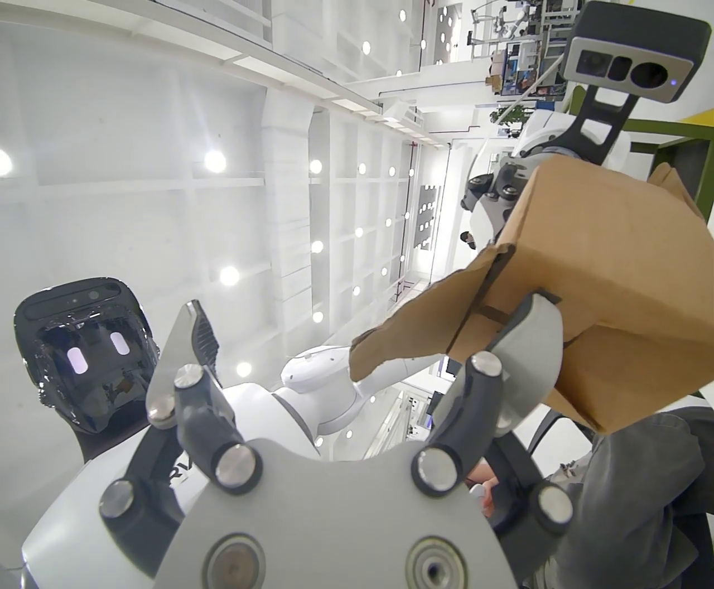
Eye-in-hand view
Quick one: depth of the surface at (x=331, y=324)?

208.6 in.

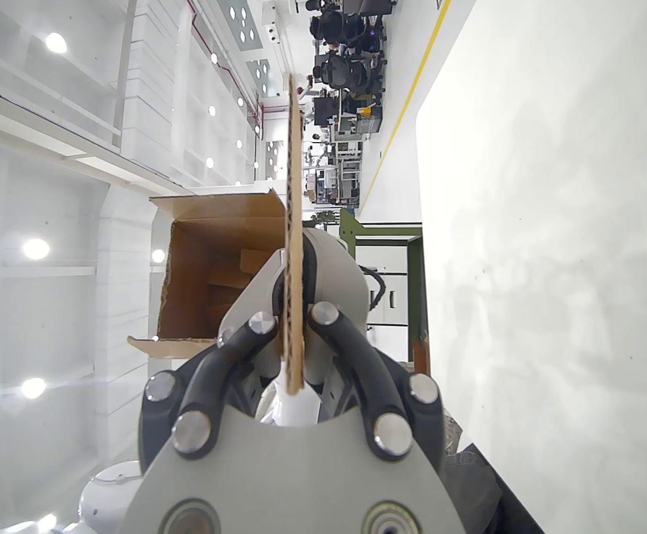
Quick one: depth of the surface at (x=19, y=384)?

103.0 in.

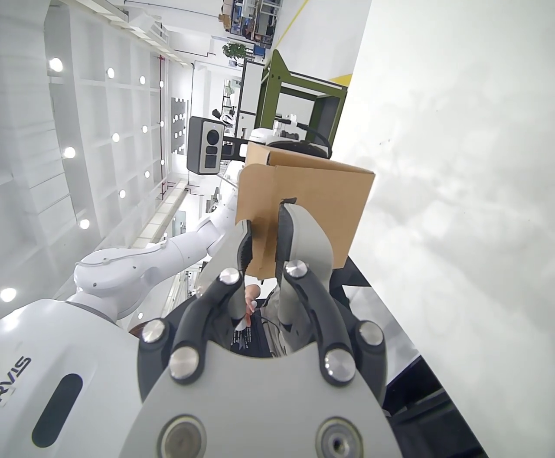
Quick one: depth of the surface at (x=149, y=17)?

145.5 in.

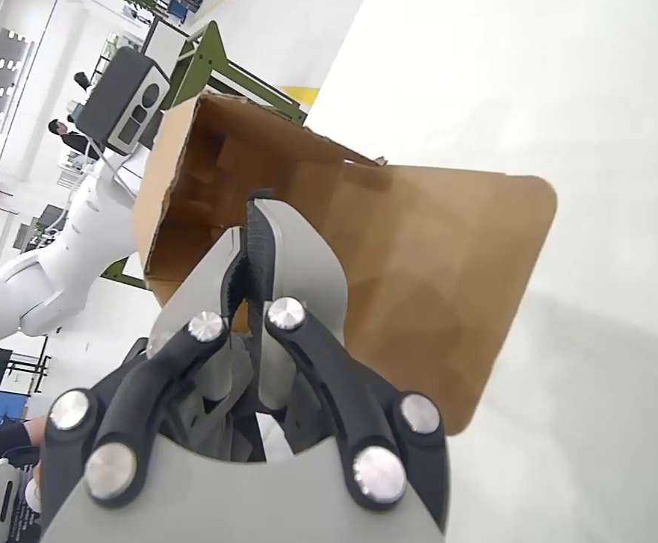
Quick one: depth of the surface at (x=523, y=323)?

12.0 in.

